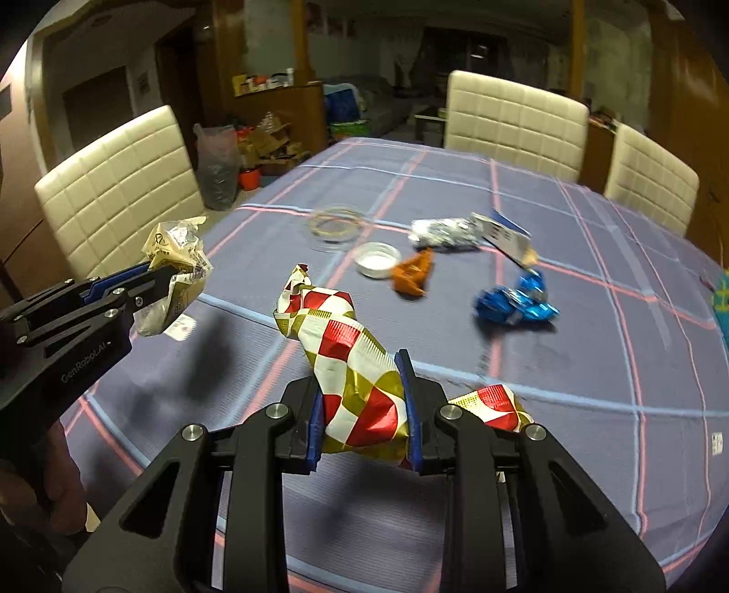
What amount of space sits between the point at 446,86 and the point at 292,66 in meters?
4.168

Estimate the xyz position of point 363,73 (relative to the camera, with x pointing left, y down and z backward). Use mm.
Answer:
(13, -4009, -4000)

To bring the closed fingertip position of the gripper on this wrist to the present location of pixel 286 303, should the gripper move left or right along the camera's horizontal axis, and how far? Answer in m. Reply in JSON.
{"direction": "left", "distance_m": 0.039}

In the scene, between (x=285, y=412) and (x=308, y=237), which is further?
(x=308, y=237)

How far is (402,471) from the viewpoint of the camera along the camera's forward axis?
0.139 metres

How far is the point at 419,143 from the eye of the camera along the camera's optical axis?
307.0 cm

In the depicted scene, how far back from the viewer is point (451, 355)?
197mm

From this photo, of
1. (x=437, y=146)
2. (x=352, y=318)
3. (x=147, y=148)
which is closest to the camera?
(x=352, y=318)

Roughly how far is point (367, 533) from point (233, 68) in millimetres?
3038

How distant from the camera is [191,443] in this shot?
0.058 metres

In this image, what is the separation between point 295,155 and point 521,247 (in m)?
2.291

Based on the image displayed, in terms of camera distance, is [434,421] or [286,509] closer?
[434,421]

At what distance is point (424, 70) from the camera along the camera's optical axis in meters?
4.344

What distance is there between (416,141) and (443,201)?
10.931ft

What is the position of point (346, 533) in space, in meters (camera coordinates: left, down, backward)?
(0.009, 0.132, -0.111)

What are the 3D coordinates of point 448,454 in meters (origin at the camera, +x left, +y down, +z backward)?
(-0.022, 0.042, -0.062)

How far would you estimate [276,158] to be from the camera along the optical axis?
2105 millimetres

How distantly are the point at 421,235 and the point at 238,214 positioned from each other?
258 millimetres

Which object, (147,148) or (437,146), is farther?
(437,146)

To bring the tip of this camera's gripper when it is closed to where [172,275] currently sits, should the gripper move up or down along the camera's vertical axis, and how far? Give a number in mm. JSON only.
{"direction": "up", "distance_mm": 47}

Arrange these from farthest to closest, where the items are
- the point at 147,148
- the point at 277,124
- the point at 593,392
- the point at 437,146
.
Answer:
the point at 437,146
the point at 277,124
the point at 147,148
the point at 593,392

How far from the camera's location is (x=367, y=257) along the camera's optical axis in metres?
0.272

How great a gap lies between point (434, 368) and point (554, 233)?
0.931 ft

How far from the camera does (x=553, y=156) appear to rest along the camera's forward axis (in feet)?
1.847

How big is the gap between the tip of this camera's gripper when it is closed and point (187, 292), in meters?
0.114

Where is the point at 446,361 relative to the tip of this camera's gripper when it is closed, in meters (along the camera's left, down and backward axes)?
(-0.059, 0.013, -0.064)

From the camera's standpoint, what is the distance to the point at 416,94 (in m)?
4.660
